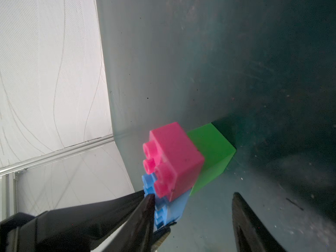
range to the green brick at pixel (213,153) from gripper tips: 3.4 centimetres
